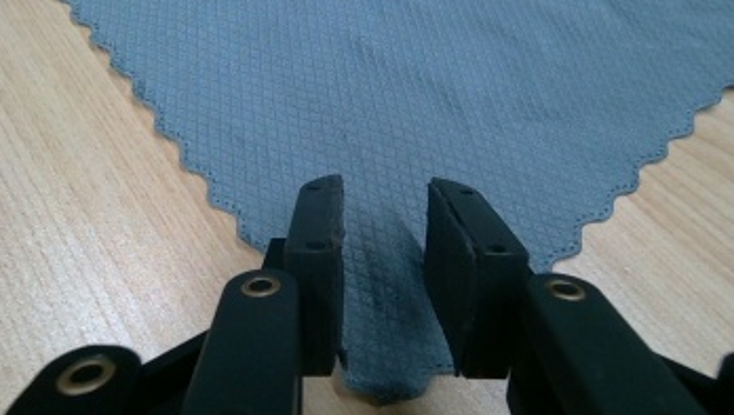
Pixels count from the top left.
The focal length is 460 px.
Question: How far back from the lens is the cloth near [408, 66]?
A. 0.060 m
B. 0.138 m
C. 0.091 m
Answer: B

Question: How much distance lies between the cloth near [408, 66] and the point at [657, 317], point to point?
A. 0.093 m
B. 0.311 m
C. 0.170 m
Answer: A

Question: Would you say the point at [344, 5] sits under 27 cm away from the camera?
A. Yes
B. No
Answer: A

